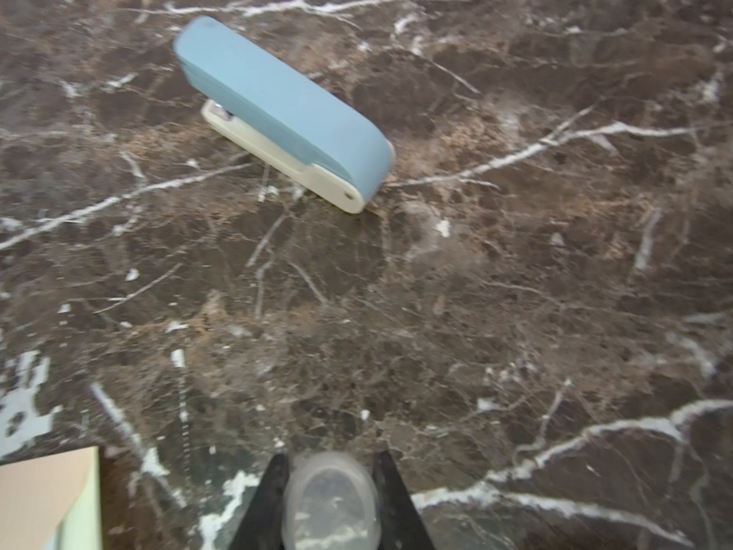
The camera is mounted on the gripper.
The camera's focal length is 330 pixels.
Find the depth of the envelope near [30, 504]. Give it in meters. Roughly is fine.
around 0.19 m
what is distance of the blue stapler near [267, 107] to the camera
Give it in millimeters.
around 189 mm
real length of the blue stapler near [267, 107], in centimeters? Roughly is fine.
around 15 cm
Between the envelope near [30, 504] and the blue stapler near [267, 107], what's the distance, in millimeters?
around 258 mm
